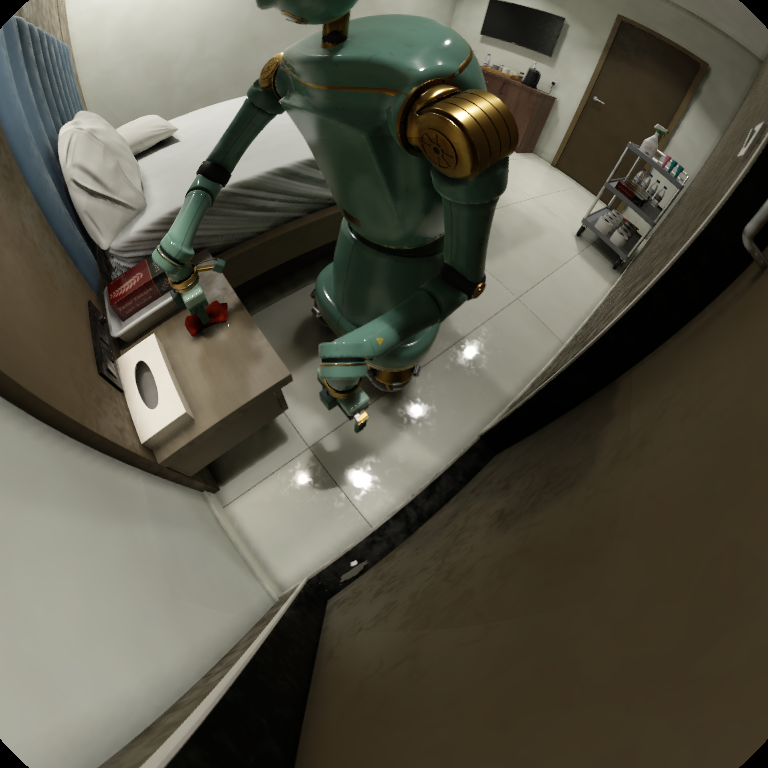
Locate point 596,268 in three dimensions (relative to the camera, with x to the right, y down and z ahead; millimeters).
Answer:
(1473, -801, 1740)

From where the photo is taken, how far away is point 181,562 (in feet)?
1.403

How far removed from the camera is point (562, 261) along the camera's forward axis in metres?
1.682

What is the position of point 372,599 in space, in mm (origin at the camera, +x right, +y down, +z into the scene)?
(-22, 403, 495)

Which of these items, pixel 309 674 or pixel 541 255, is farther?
pixel 541 255

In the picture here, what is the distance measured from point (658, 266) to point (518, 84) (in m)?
3.261

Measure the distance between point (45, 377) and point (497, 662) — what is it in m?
0.595

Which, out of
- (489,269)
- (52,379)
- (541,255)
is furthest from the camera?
(541,255)

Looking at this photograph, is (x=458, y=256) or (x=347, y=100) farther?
(x=458, y=256)

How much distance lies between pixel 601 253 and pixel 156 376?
2699 millimetres

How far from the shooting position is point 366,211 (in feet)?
1.831

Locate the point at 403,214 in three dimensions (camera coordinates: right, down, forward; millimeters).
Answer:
(34, -300, 502)

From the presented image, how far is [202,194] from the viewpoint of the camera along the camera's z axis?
55.1 cm

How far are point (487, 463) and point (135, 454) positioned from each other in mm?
983

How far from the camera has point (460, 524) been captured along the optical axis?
573 mm

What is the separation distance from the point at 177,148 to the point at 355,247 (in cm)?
113.3

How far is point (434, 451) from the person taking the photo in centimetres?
105.1

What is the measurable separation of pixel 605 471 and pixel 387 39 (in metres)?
0.593

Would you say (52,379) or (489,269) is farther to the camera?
(489,269)

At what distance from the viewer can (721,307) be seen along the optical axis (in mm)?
233

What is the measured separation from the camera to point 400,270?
709mm

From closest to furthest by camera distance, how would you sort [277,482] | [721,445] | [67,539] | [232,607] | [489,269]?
1. [721,445]
2. [67,539]
3. [232,607]
4. [277,482]
5. [489,269]

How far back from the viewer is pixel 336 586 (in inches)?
30.42
